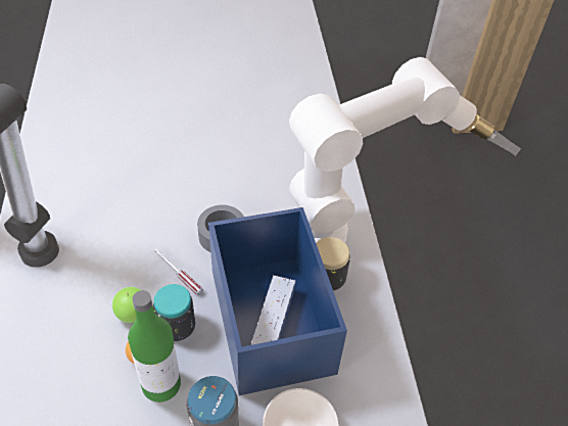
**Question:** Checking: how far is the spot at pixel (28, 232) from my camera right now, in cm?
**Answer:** 132 centimetres

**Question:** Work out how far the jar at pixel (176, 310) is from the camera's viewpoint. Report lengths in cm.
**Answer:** 123 centimetres

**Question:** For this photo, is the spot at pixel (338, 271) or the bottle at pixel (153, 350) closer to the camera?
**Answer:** The bottle at pixel (153, 350)

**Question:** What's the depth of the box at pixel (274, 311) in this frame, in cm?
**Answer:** 131 centimetres

